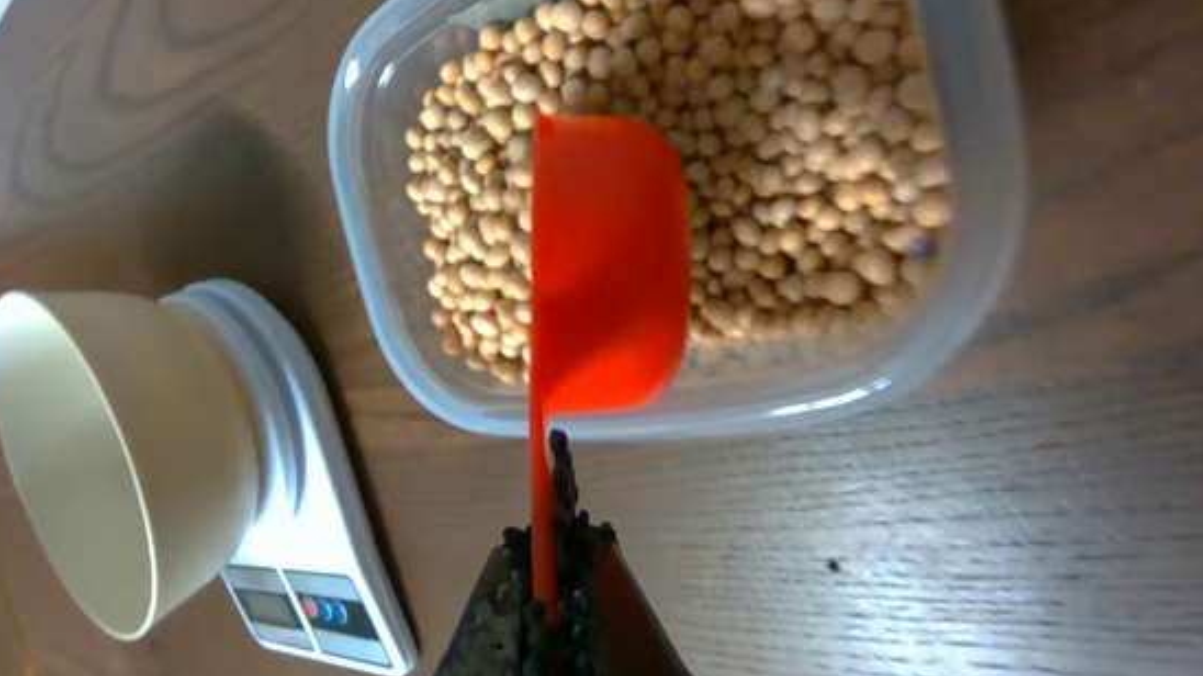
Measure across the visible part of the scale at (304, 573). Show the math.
Real span: about 22.0 cm
Edges: (203, 283), (338, 667)
Span in pixels = sqrt((338 - 203)^2 + (667 - 283)^2) = 407 px
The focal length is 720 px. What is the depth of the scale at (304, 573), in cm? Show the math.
Distance = focal length * real span / span in pixels = 720 * 22.0 / 407 = 38.9 cm
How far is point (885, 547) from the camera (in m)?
0.207
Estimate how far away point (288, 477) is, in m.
0.341
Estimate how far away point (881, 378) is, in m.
0.130
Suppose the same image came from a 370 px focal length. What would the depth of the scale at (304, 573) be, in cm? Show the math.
Distance = focal length * real span / span in pixels = 370 * 22.0 / 407 = 20.0 cm
